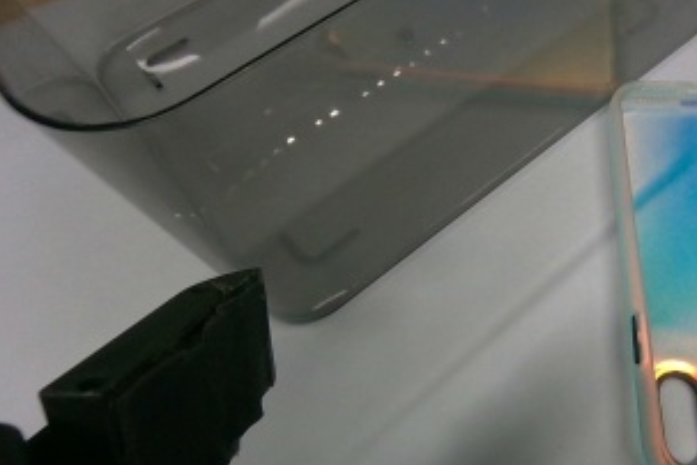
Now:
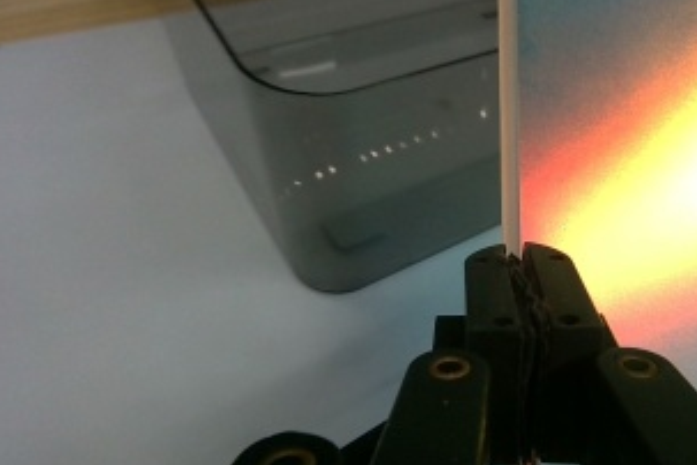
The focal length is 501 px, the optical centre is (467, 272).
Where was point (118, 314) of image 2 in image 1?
hidden
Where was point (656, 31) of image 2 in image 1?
out of view
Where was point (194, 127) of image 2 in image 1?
hidden
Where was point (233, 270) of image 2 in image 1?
hidden
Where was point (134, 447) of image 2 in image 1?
out of view
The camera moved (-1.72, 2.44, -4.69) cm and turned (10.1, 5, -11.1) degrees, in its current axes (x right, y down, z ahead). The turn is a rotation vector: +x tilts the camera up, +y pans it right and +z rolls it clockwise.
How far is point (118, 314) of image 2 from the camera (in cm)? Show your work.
In image 1: hidden, so can't triangulate
Depth: about 18.5 cm
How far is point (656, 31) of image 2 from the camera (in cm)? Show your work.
In image 1: out of view, so can't triangulate
Depth: about 10.2 cm
